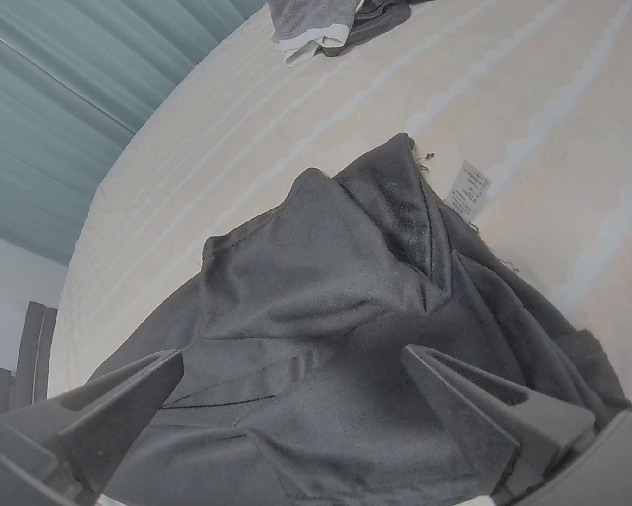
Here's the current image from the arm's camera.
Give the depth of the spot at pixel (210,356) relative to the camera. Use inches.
6.8 inches
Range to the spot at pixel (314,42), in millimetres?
270 millimetres
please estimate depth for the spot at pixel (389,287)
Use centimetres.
12.6 centimetres
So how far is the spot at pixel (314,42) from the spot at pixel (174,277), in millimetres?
374 millimetres
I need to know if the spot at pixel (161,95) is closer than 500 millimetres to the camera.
no
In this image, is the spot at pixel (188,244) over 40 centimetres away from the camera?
no
